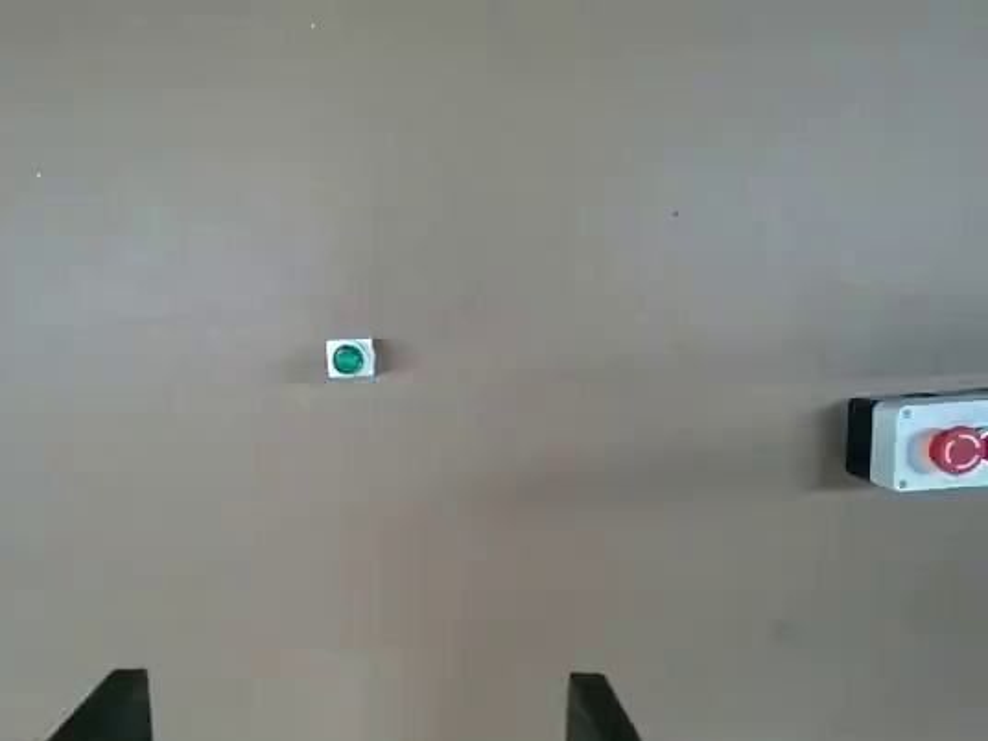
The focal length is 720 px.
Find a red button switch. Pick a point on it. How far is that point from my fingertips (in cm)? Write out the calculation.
Where the fingertips would meet: at (363, 684), depth ≈ 15.6 cm
Red button switch: at (957, 450), depth ≈ 55.9 cm
Forward = object depth - fingertip depth = 55.9 - 15.6 = 40.3 cm
Right of the fingertips ≈ 44.7 cm
Down from the fingertips ≈ -5.2 cm
Distance = √(forward² + right² + down²) = √(40.3² + 44.7² + (-5.2)²) = 60.4 cm
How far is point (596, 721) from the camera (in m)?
0.117
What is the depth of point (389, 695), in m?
0.675
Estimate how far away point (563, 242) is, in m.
0.600
